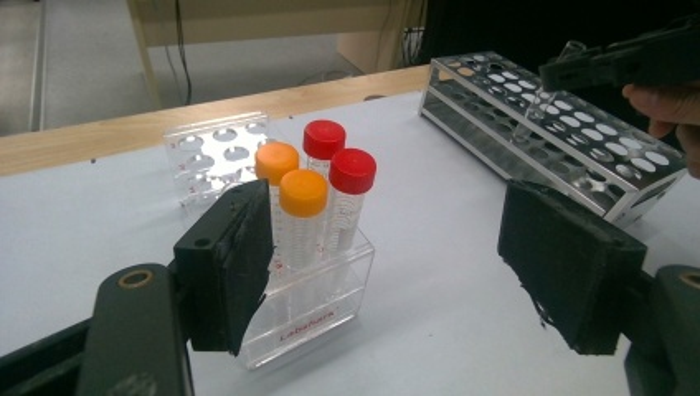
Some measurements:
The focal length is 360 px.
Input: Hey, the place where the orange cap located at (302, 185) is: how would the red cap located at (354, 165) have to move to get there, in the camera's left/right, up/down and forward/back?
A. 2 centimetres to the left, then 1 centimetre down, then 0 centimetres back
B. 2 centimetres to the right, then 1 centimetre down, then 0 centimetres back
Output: A
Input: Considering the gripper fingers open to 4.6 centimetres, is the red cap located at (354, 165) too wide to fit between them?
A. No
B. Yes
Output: A
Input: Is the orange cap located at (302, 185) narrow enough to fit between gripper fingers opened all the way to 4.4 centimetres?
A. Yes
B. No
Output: A
